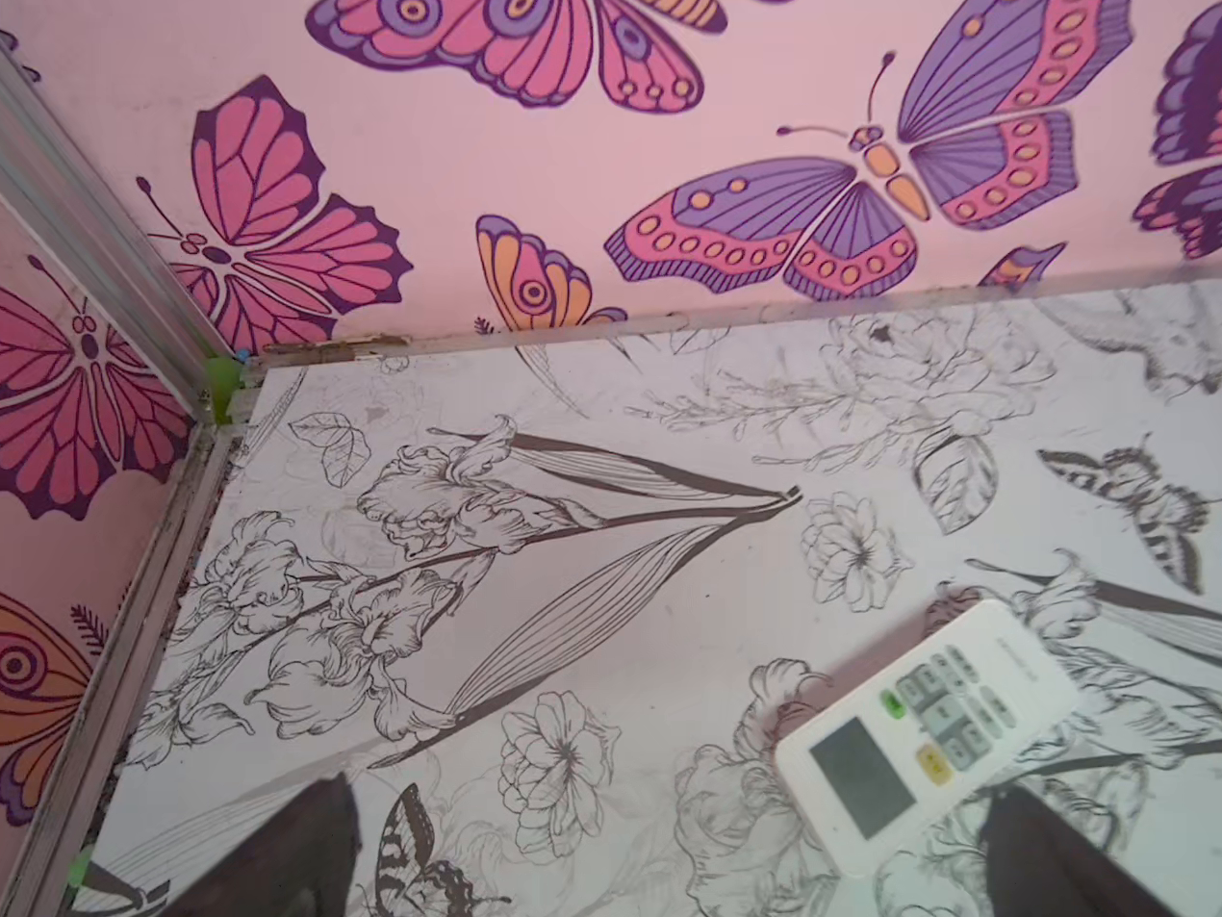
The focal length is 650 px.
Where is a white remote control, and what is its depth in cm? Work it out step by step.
Location: (884, 761)
Edge pixels: (807, 820), (1041, 644)
Apparent size = √((1041 - 807)² + (820 - 644)²) = 293 px
Actual size ≈ 13.1 cm
Distance = focal length · actual size / apparent size = 650 · 13.1 / 293 = 29.1 cm
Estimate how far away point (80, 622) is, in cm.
36.0
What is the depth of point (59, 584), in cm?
35.1
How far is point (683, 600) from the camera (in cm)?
33.4
